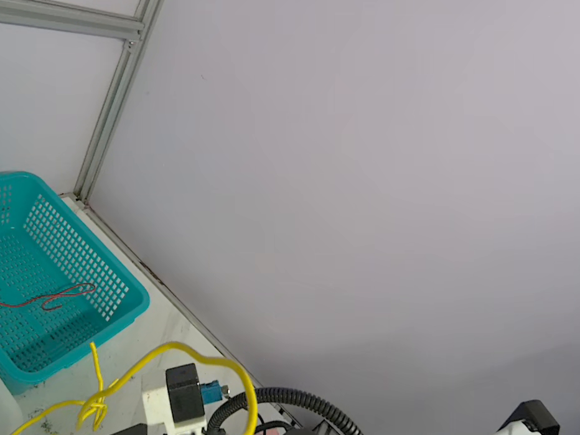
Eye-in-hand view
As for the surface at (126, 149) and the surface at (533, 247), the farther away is the surface at (126, 149).
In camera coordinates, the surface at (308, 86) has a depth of 72.6 centimetres.
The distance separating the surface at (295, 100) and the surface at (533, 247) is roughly 40.5 centimetres.
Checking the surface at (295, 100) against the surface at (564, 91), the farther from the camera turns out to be the surface at (295, 100).
